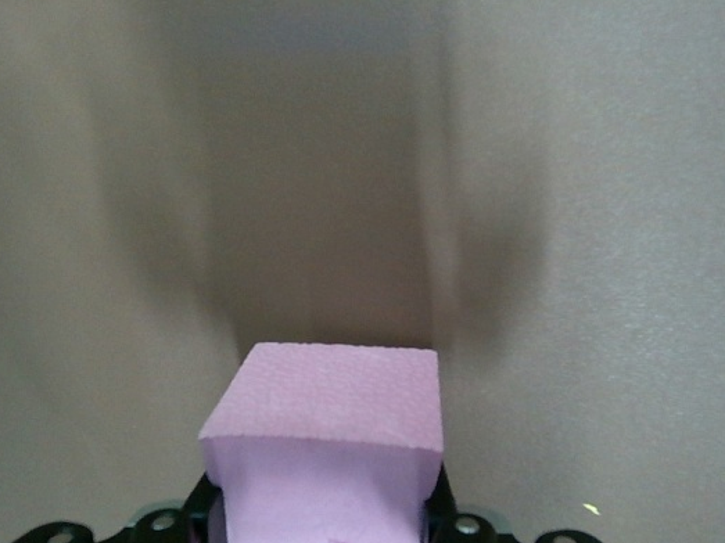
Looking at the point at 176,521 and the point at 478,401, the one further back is the point at 478,401.
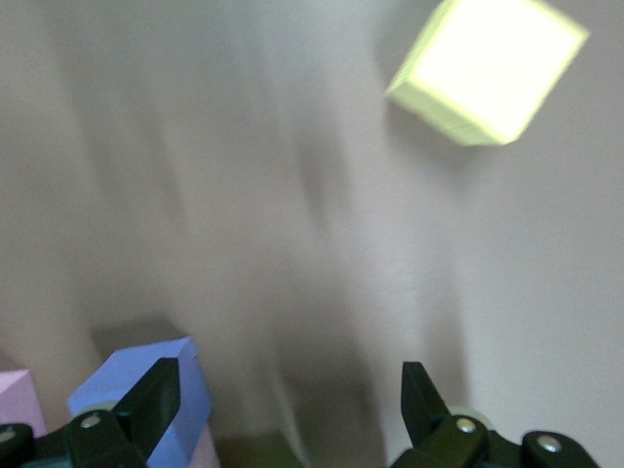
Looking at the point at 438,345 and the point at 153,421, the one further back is the point at 438,345.
